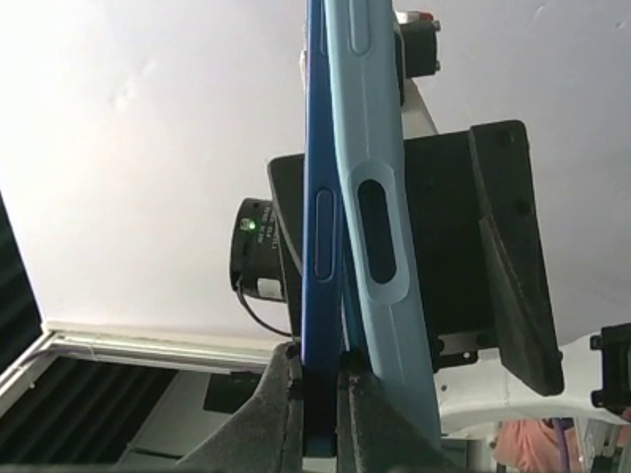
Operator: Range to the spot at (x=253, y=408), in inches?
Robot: 4.0 inches.
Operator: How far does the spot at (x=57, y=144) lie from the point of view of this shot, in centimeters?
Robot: 87.8 centimeters.
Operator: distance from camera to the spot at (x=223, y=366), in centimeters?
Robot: 94.4 centimeters.
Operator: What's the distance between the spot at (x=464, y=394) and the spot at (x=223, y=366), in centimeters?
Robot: 48.3 centimeters.
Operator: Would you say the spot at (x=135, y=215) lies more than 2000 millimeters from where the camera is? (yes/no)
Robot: No.
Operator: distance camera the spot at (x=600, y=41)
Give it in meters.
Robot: 0.649 meters.
